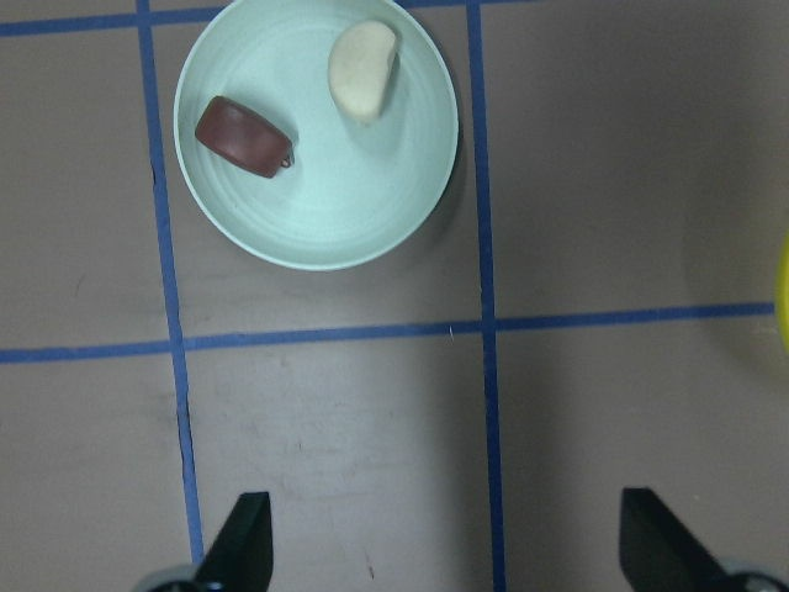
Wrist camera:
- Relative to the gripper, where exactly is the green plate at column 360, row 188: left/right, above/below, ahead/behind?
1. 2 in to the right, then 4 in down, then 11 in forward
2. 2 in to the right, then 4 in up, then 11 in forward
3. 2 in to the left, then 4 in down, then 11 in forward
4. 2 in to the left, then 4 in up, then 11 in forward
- 4. 2 in to the left, then 4 in up, then 11 in forward
